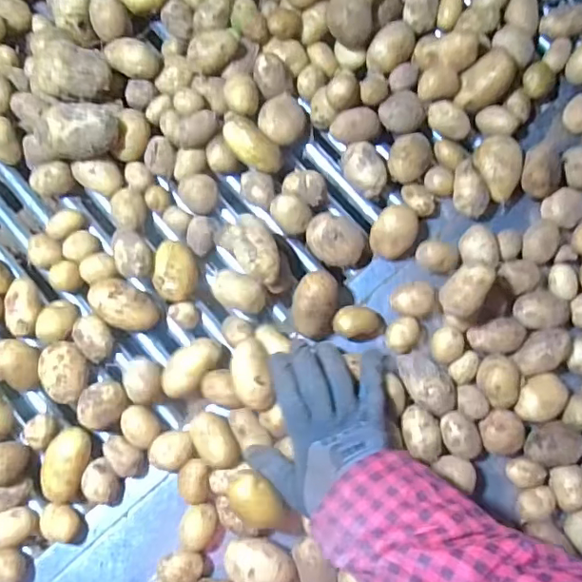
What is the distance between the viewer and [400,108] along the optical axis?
22.80 inches

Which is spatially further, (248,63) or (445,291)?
(248,63)

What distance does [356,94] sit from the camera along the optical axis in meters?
0.576

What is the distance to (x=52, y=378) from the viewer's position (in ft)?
1.716

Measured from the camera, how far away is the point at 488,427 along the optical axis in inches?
21.17

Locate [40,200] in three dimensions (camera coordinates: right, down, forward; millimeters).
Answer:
(-282, -102, 602)

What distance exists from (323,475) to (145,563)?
0.214 meters

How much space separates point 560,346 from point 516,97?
284 millimetres

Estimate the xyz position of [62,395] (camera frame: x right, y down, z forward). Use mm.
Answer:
(-225, 103, 527)

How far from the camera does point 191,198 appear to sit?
57.4cm

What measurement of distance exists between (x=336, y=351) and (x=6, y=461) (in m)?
0.331

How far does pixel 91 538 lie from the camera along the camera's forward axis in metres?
0.527

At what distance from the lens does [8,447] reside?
514 millimetres

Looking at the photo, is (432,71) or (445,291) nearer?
(445,291)

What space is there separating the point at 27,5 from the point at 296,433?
0.575m

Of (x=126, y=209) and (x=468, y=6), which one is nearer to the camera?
(x=126, y=209)

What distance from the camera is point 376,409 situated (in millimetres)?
511

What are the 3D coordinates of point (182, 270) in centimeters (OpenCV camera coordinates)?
(-11.1, -2.1, 54.7)

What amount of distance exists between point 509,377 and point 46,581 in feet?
1.625

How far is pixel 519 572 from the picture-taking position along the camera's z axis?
1.237 feet

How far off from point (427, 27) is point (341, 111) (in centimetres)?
16.8
